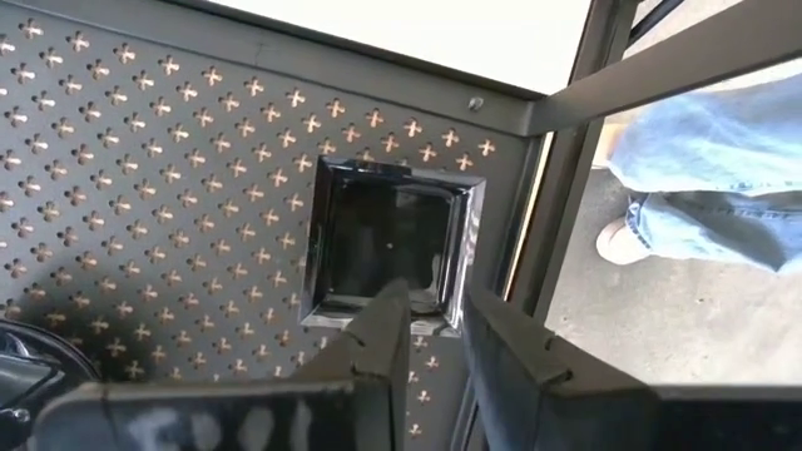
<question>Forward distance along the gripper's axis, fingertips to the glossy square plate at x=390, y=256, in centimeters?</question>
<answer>6.0 centimeters</answer>
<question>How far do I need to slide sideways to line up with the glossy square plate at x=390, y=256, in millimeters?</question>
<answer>left 16 millimeters</answer>
